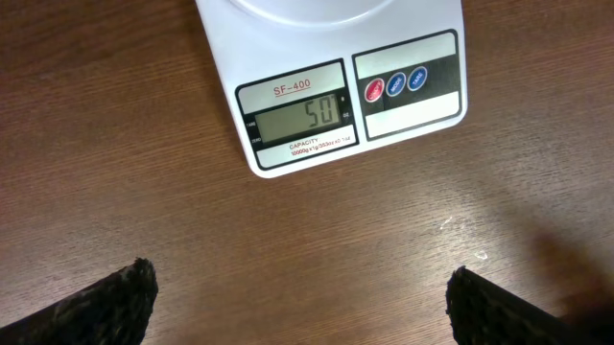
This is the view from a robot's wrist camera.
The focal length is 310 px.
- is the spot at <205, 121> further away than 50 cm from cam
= nope
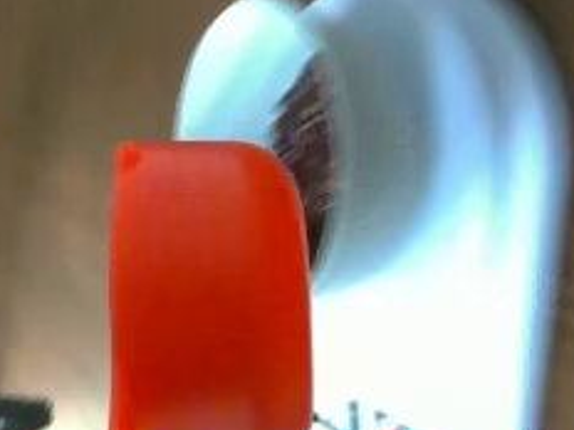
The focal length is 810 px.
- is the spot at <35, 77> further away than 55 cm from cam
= yep
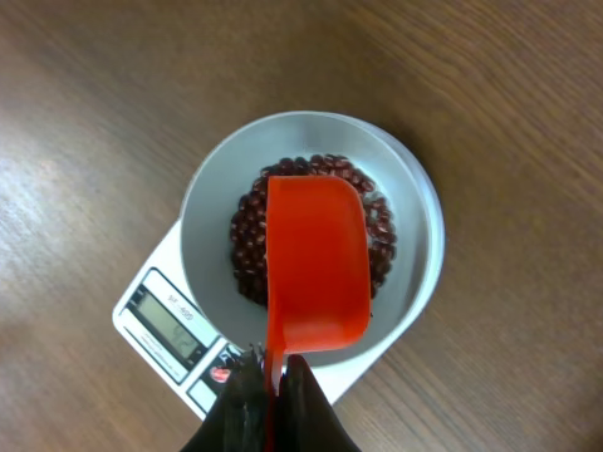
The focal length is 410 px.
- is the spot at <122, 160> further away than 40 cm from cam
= nope
